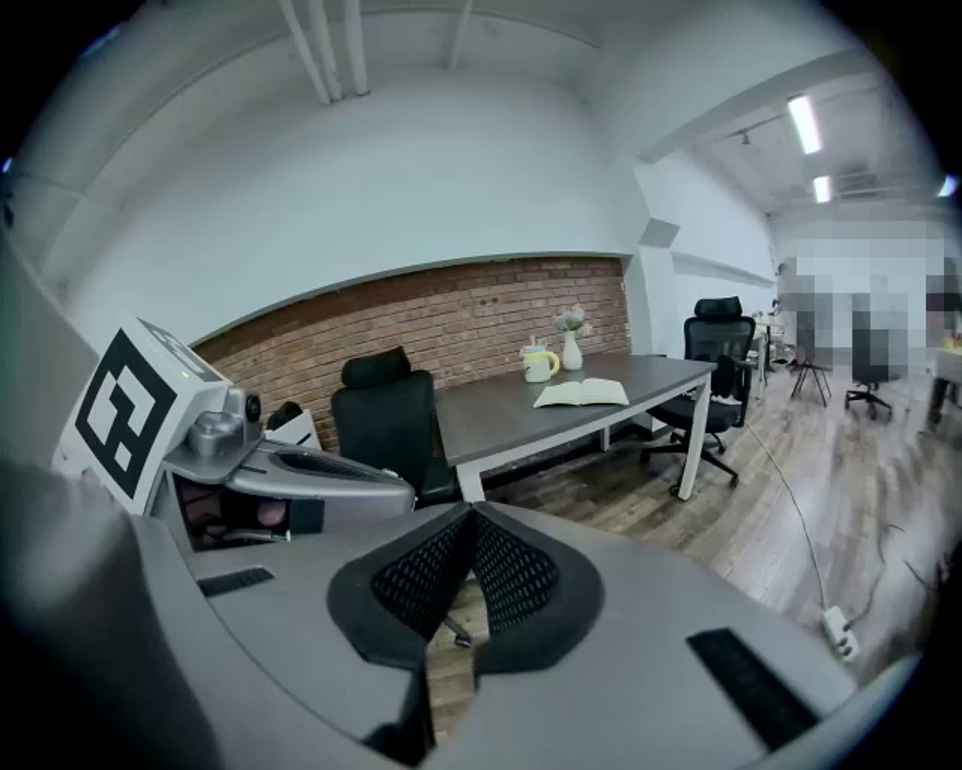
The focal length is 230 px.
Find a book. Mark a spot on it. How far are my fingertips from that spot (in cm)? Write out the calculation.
Where the fingertips would meet: pixel (462, 497), depth ≈ 10.7 cm
Book: pixel (589, 391), depth ≈ 70.5 cm
Forward = object depth - fingertip depth = 70.5 - 10.7 = 59.8 cm
Right of the fingertips ≈ 38.5 cm
Down from the fingertips ≈ -5.3 cm
Total distance = √(forward² + right² + down²) = √(59.8² + 38.5² + (-5.3)²) = 71.3 cm
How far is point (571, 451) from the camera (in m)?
1.637
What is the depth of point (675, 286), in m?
1.378
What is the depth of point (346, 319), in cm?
111.8
